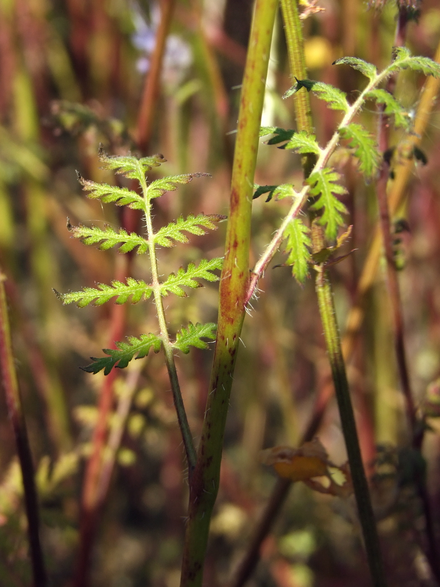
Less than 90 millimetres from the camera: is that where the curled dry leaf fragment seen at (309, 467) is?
no
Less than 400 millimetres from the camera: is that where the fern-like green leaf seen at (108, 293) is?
yes
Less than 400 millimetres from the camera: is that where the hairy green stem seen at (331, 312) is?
yes
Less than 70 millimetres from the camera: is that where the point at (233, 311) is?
no
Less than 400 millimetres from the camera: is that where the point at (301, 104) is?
yes
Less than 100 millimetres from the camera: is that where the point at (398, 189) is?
no
